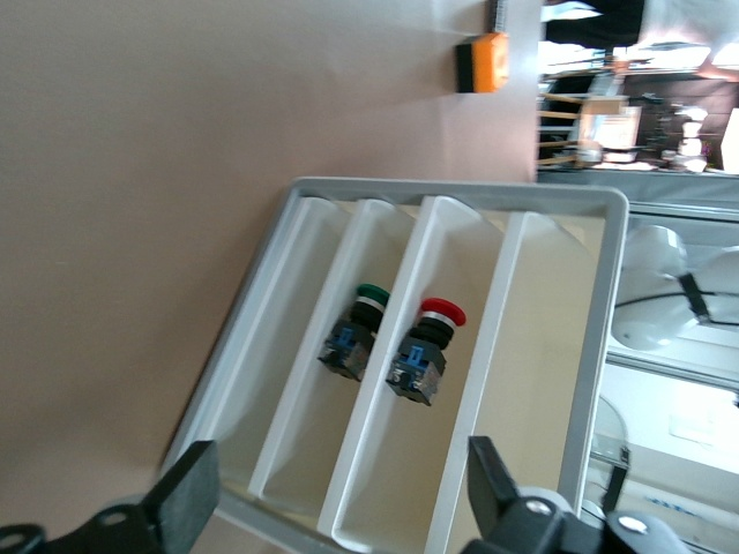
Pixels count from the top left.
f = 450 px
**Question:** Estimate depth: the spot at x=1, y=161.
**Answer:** 0.23 m

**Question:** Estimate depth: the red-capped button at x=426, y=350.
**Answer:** 0.33 m

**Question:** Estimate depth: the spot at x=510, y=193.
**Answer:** 0.33 m

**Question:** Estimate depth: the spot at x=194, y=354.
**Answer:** 0.37 m

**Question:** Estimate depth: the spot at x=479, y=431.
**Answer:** 0.29 m

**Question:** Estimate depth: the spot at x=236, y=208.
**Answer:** 0.38 m

